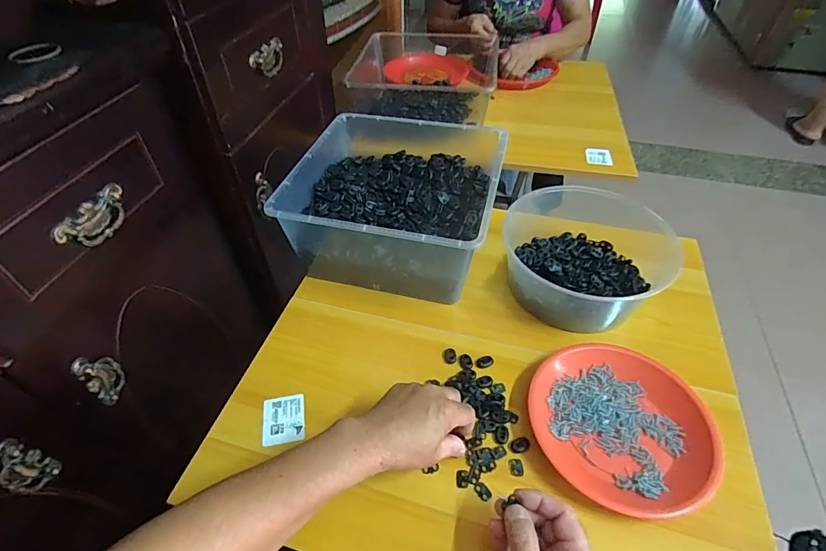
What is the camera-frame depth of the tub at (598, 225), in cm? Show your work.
Edge pixels: (507, 259), (684, 259)
Actual size parallel to the image plane ≈ 26.0 cm
Size in the image = 684 - 507 = 177 px
Focal length ≈ 430 px
Depth = focal length × actual size / size in the image = 430 × 26.0 / 177 = 63.2 cm
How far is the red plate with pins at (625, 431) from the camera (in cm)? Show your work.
Edge pixels: (532, 431), (718, 431)
Actual size parallel to the image plane ≈ 20.9 cm
Size in the image = 718 - 532 = 186 px
Depth = focal length × actual size / size in the image = 430 × 20.9 / 186 = 48.3 cm
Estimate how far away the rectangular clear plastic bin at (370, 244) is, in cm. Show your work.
Edge pixels: (271, 194), (486, 238)
Actual size parallel to the image plane ≈ 35.1 cm
Size in the image = √((486 - 271)² + (238 - 194)²) = 219 px
Depth = focal length × actual size / size in the image = 430 × 35.1 / 219 = 68.9 cm
